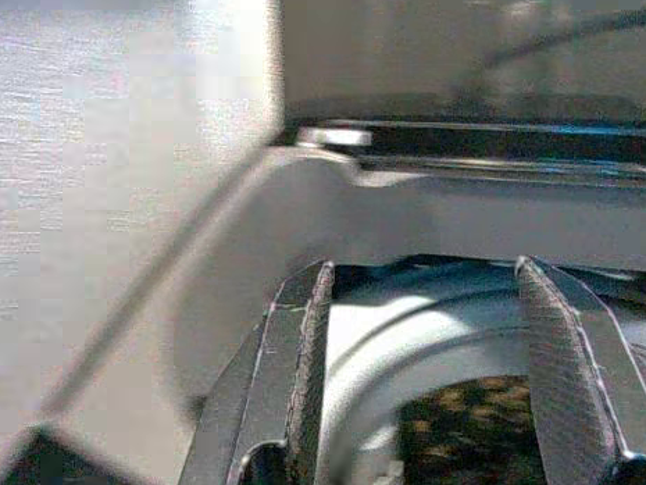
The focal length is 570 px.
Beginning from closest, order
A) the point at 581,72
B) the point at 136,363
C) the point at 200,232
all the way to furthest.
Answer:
the point at 136,363 < the point at 200,232 < the point at 581,72

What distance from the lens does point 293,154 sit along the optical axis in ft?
1.218

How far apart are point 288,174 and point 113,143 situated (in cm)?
17.0

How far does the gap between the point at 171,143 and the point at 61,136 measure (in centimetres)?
13.0

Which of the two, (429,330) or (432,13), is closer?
(432,13)

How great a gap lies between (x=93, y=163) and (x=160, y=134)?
88 mm

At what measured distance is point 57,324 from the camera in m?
0.408

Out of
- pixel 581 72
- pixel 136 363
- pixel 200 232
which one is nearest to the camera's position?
pixel 136 363

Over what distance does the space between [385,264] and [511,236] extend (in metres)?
0.096

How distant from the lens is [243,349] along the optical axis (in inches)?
3.29

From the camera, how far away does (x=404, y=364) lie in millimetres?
458

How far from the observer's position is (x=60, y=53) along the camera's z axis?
394mm

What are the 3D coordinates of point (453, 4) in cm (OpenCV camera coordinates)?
(8.4, -15.2, 35.0)

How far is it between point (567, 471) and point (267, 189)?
286 millimetres

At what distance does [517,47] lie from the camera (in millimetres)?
358

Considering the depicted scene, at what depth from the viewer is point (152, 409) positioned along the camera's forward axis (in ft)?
0.720

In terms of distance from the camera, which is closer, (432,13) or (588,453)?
(588,453)

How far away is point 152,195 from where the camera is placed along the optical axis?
0.502 metres

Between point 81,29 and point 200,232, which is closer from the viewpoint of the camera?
point 200,232

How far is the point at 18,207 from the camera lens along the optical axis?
0.375 metres

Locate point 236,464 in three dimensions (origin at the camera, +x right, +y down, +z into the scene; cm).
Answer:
(-1.0, 2.6, 6.9)

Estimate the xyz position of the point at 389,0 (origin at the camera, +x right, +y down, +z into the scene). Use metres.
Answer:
(0.043, -0.155, 0.353)

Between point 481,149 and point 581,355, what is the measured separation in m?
0.315
